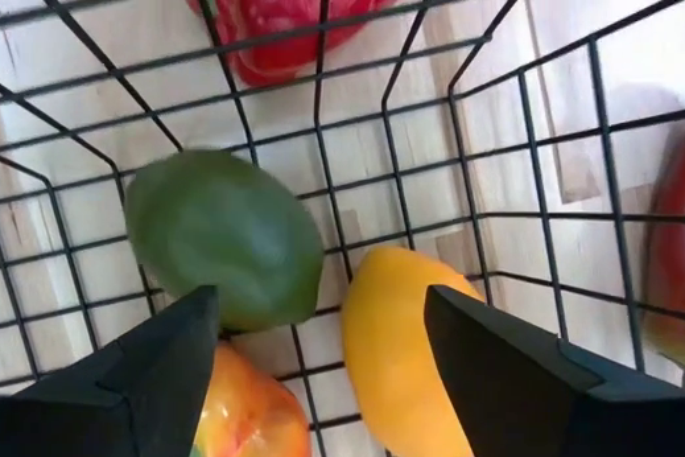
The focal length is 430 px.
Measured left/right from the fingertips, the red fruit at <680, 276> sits 14.2 cm to the right.
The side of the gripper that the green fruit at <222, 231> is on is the left.
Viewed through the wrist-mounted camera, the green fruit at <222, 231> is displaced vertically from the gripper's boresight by 1.0 cm up.
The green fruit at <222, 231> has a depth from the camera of 13.3 cm.
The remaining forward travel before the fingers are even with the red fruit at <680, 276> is 5.4 cm.
